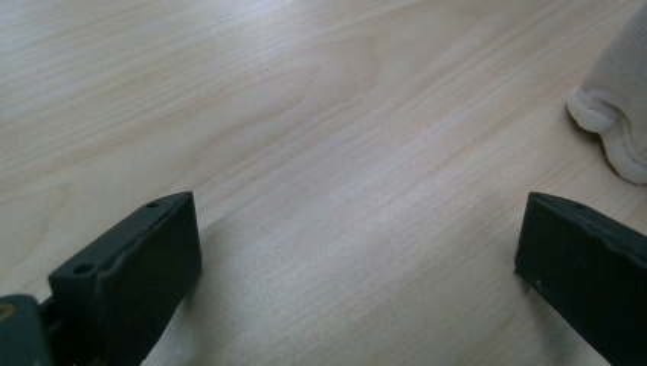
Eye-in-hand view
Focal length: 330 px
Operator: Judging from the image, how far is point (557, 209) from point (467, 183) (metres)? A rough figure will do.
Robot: Approximately 0.04 metres
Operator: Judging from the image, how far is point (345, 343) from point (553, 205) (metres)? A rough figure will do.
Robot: Approximately 0.06 metres
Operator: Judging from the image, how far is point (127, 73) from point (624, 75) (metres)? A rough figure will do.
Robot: Approximately 0.18 metres
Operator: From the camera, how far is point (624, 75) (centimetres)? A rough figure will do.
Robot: Approximately 10 centimetres
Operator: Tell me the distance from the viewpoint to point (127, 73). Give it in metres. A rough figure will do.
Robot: Approximately 0.14 metres
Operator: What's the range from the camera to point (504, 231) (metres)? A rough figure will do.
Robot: Approximately 0.11 metres
